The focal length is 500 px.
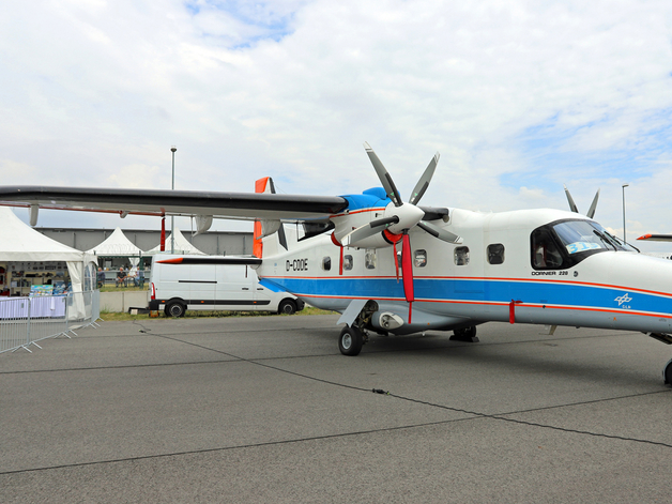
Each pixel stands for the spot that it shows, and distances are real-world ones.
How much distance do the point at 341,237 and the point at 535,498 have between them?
25.5ft

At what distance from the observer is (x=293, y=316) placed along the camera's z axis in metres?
21.8

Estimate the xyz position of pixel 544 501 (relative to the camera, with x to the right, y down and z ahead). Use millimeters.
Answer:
(1491, 1785, 3403)

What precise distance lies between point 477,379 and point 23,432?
6.17 meters

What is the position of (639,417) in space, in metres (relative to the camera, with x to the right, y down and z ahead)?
(3.47, 1.90, 5.43)

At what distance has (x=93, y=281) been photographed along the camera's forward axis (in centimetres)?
2201

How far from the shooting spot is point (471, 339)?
41.2 ft

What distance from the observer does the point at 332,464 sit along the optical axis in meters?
4.24

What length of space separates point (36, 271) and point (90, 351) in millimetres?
21107

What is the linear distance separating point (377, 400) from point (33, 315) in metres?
14.8

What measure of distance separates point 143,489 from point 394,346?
9.12 meters

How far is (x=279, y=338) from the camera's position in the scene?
13932mm

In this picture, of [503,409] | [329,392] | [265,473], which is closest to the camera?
[265,473]

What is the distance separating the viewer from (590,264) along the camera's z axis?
7.73 metres

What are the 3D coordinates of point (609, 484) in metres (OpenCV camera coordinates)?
(2.11, 1.79, 3.65)

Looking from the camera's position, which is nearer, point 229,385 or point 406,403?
point 406,403

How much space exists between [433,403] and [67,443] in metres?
4.16

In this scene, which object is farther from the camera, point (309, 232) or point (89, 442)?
point (309, 232)

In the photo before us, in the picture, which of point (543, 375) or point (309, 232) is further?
point (309, 232)

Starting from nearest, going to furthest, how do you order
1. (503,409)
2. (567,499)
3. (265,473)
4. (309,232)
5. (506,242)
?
(567,499) < (265,473) < (503,409) < (506,242) < (309,232)

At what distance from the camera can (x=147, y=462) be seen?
441 cm

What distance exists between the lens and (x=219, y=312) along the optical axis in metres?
23.1

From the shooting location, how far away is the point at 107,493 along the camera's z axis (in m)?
3.76
